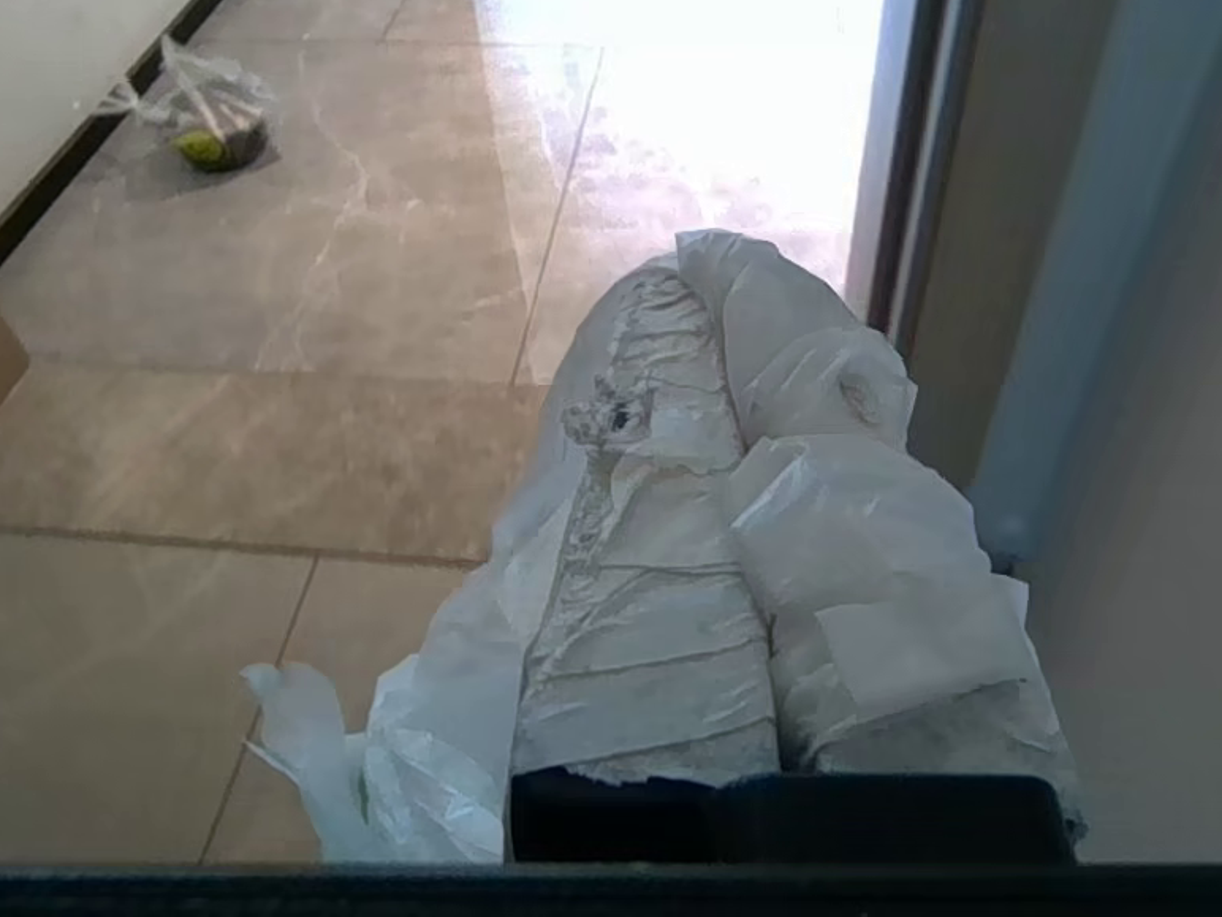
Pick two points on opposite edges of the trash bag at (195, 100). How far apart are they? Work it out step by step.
Real size ≈ 15.6 cm
Edge pixels: (170, 147), (218, 59)
Size in pixels = √((218 - 170)² + (147 - 59)²) = 100 px
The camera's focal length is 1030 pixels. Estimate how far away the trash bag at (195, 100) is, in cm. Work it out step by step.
Depth = focal length × real size / size in pixels = 1030 × 15.6 / 100 = 160.7 cm
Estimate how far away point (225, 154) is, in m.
1.54
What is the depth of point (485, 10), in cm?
192.1
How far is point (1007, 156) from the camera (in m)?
0.64
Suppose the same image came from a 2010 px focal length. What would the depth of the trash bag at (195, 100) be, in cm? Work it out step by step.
Depth = focal length × real size / size in pixels = 2010 × 15.6 / 100 = 313.6 cm
